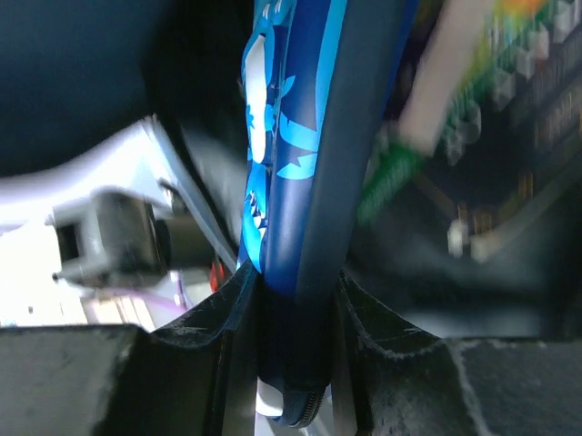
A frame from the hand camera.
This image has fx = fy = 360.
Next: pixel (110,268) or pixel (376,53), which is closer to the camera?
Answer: pixel (376,53)
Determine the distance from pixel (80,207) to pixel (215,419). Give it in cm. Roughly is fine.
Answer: 30 centimetres
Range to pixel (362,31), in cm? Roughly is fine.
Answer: 8 centimetres
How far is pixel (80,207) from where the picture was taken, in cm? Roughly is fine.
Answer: 30 centimetres
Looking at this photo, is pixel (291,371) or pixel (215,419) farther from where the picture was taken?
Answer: pixel (291,371)
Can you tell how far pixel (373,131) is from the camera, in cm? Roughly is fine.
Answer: 9 centimetres
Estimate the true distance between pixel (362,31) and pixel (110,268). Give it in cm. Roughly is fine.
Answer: 28 centimetres
